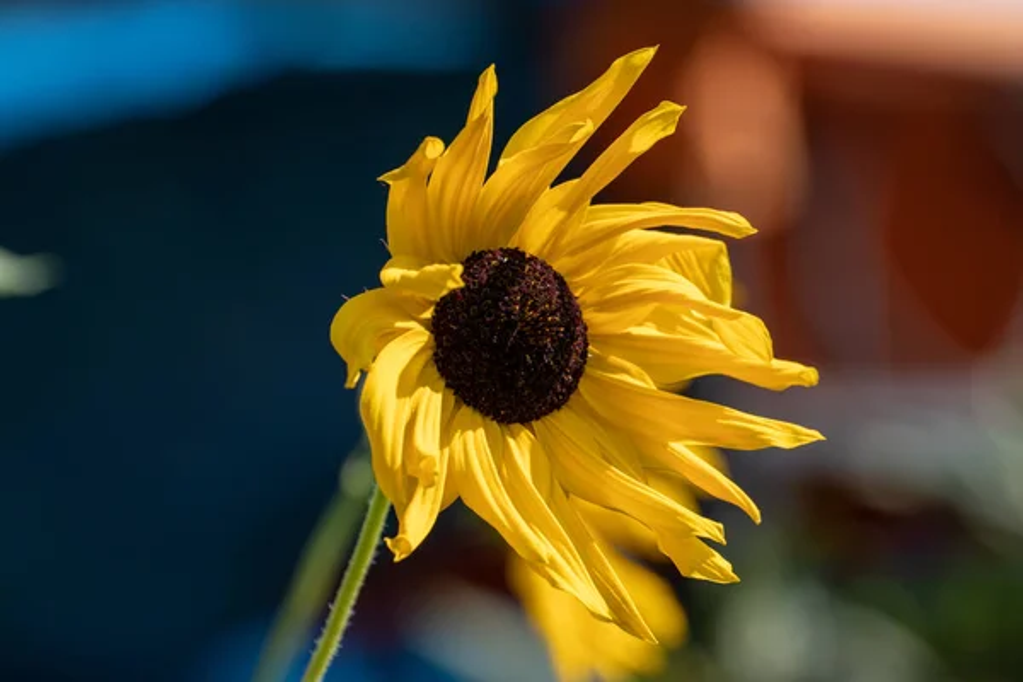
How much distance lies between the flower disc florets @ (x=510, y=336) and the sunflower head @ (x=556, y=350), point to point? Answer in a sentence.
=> The Euclidean distance from the flower disc florets @ (x=510, y=336) to the sunflower head @ (x=556, y=350) measures 8 mm.
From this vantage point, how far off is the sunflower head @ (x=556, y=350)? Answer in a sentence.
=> The depth of the sunflower head @ (x=556, y=350) is 291 mm.
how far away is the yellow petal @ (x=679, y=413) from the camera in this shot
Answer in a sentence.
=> The yellow petal @ (x=679, y=413) sits 282 mm from the camera.
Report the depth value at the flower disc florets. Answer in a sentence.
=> The flower disc florets appears at a camera distance of 290 mm.
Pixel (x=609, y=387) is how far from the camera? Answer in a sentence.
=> The range from the camera to pixel (x=609, y=387) is 292 mm.
